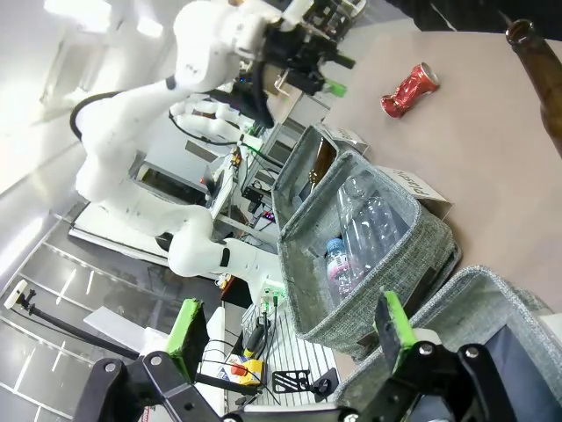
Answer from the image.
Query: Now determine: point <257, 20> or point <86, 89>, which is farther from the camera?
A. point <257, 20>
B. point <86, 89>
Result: B
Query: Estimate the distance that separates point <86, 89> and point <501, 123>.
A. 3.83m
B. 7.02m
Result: A
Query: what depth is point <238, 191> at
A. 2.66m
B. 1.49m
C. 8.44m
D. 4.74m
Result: A
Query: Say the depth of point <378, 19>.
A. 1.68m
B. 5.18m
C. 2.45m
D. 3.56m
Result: D
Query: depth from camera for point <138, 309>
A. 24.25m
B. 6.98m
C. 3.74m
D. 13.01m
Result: C
